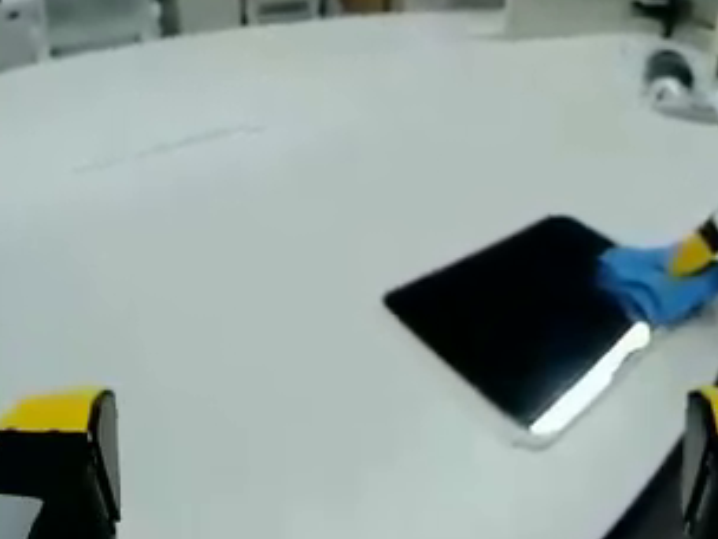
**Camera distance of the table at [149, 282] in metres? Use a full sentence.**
The range from the camera to the table at [149, 282] is 0.386 m.

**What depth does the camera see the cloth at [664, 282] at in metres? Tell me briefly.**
The depth of the cloth at [664, 282] is 0.356 m.

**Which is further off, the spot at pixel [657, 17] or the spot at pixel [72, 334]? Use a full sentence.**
Between the spot at pixel [657, 17] and the spot at pixel [72, 334], the more distant from the lens is the spot at pixel [657, 17].

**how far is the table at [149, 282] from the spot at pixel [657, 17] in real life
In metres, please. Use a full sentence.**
A straight line from the spot at pixel [657, 17] to the table at [149, 282] would be 2.015 m long.

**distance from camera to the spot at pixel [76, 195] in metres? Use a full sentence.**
In this image, the depth of the spot at pixel [76, 195] is roughly 0.484 m.

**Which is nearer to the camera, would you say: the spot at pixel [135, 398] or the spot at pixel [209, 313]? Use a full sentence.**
Comparing how far the spot at pixel [135, 398] and the spot at pixel [209, 313] are from the camera, the nearer is the spot at pixel [135, 398].

